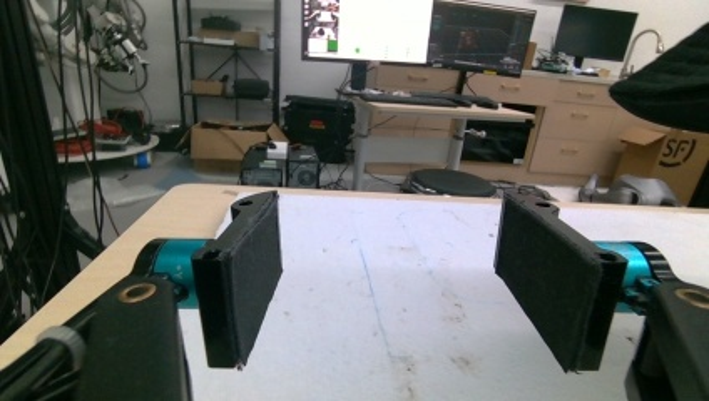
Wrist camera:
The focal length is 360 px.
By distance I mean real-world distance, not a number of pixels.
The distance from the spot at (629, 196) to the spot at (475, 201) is 81.7in.
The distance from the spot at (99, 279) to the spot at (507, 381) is 11.7in.
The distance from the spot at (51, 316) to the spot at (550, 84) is 123.7in.
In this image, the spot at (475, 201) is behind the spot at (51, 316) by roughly 11.2in.
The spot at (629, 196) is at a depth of 80.7in.
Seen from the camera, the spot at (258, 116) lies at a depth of 122.8in.
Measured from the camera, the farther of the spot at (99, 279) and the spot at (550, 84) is the spot at (550, 84).
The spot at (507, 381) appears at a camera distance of 8.1in.
